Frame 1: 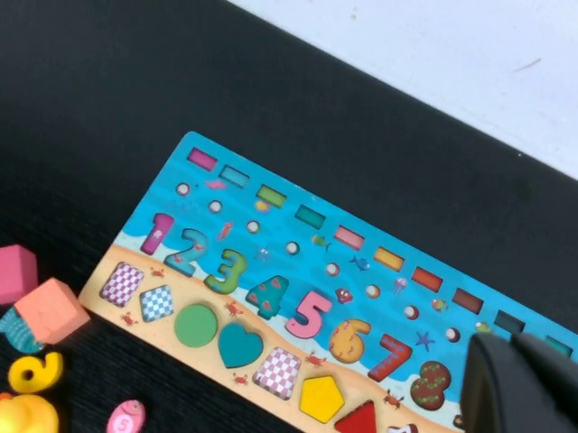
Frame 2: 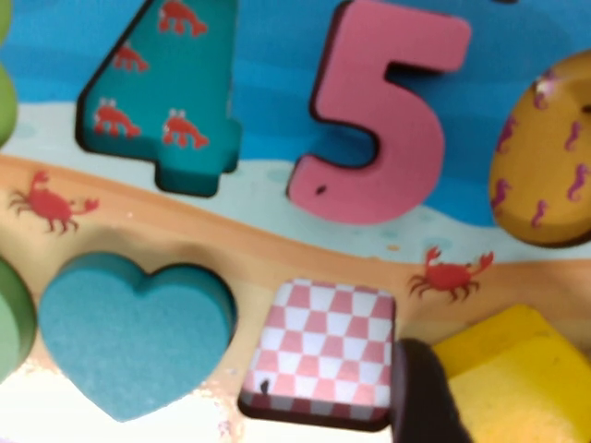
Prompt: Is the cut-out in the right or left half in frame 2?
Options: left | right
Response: left

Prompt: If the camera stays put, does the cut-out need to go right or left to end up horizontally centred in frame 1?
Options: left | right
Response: left

